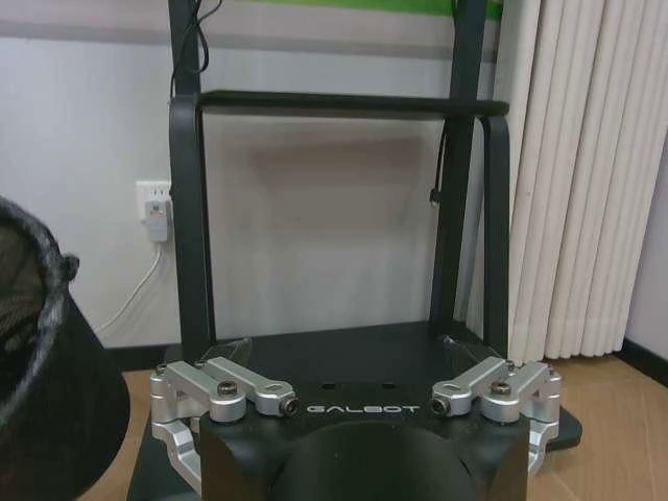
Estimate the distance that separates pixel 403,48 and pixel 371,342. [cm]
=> My estimate is 63.6 cm.
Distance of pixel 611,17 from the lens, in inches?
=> Looks like 30.3 in.
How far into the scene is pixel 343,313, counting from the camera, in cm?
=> Around 100.0 cm.
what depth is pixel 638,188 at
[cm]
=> Pixel 638,188 sits about 88.3 cm away.
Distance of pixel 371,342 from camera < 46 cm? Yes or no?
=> no
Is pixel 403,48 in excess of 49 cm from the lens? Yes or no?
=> yes
